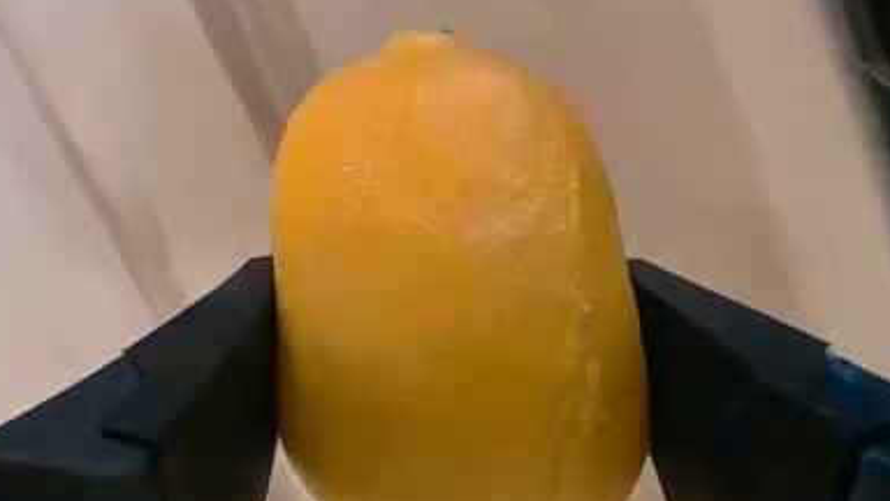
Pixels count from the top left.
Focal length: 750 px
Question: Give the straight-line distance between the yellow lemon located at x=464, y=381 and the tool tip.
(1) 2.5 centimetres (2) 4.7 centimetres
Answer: (1) 2.5 centimetres

